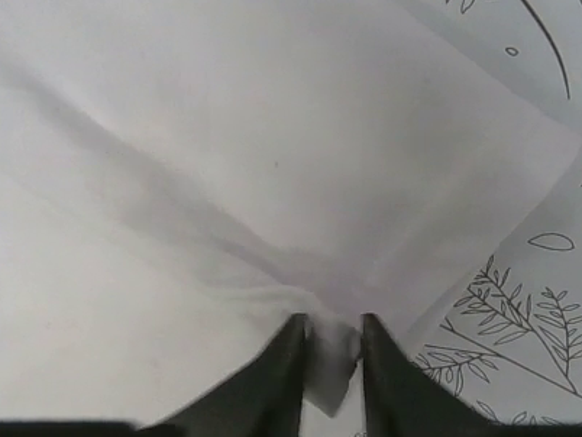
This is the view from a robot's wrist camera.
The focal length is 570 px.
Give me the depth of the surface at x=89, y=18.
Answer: It's roughly 6.4 in from the lens.
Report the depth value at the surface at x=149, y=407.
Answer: Roughly 7.8 in.
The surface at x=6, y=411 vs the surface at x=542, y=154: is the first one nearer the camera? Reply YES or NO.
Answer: NO
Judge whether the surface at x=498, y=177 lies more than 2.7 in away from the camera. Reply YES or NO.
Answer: YES
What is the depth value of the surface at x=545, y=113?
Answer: Close to 5.4 in.
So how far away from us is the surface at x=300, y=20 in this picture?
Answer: Close to 5.8 in.
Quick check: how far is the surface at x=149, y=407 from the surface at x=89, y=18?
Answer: Best guess: 4.9 in.
